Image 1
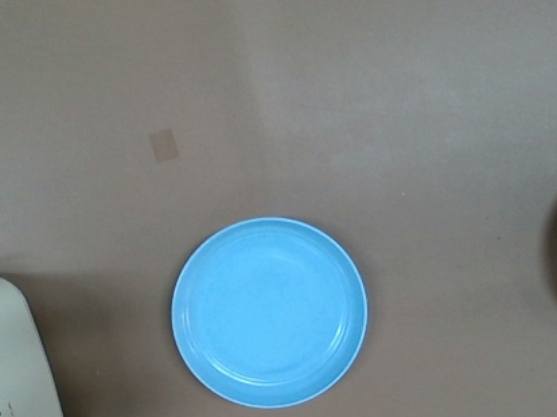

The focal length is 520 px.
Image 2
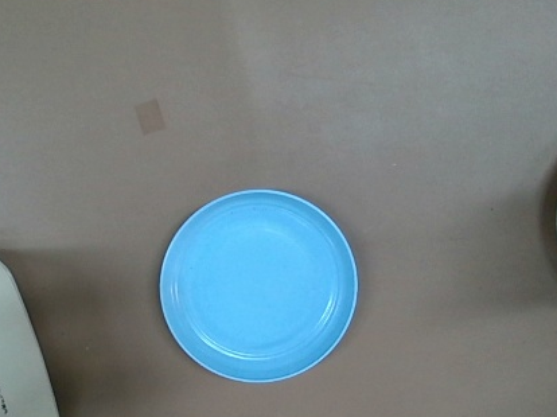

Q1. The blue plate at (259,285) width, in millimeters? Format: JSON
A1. {"answer_mm": 202}

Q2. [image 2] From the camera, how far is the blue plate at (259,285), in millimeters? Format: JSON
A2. {"answer_mm": 543}

